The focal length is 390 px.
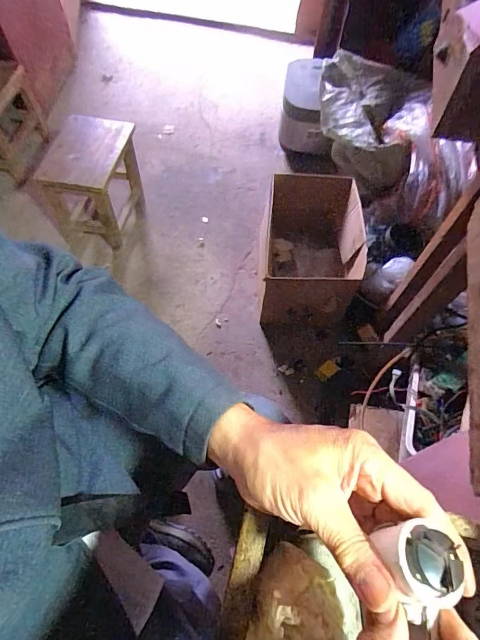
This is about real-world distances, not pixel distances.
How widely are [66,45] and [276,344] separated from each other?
1398 millimetres

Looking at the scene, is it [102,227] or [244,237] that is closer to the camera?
[102,227]

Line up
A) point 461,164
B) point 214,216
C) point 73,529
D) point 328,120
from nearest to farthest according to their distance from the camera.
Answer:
1. point 73,529
2. point 461,164
3. point 328,120
4. point 214,216

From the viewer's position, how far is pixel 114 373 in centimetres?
32.0

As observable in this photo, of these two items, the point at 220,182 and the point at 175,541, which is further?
the point at 220,182

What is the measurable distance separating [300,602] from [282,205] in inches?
41.47

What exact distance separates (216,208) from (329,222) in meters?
0.445

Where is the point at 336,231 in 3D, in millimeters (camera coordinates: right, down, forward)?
(285, -259, 1157)

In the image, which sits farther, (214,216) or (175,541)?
(214,216)

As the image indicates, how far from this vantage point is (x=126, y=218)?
1.304 meters

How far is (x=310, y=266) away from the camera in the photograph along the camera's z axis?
1.236 meters

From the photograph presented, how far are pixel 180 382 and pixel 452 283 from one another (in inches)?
25.94

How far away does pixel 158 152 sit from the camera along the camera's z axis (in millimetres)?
1469

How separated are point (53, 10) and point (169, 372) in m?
1.732

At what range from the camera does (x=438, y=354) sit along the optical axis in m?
0.856

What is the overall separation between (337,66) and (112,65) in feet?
2.996

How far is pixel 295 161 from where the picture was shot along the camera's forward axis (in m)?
1.448

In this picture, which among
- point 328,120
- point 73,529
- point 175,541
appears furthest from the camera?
point 328,120

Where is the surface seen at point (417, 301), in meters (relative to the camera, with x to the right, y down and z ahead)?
(0.369, -0.038, 0.817)

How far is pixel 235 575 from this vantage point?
0.884 ft

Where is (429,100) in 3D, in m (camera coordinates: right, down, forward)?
(0.570, -0.661, 1.186)

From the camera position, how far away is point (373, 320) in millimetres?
1134

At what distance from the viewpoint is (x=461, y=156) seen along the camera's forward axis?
111.1 centimetres
